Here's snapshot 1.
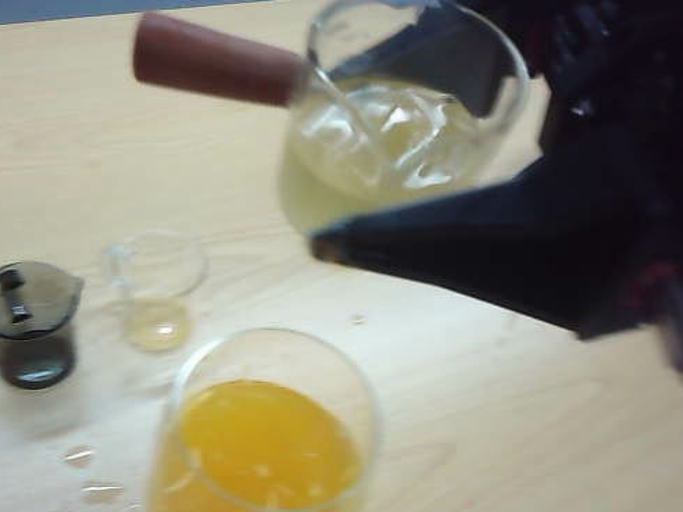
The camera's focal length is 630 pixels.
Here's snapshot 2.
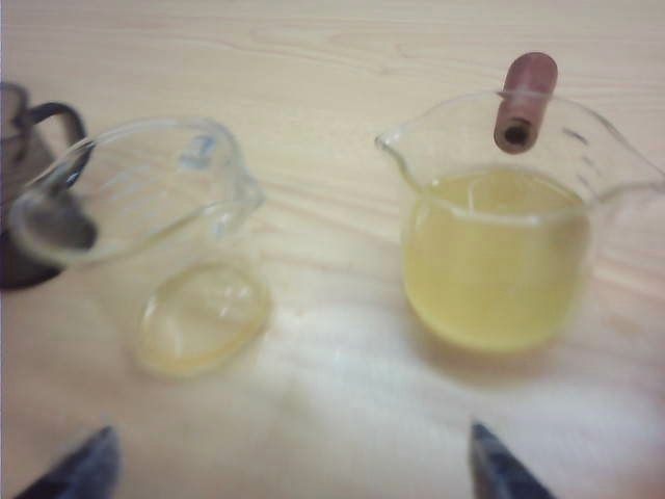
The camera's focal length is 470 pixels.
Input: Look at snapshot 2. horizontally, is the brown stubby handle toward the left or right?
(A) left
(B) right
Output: (B) right
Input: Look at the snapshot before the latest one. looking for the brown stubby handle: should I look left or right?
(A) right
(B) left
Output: (B) left
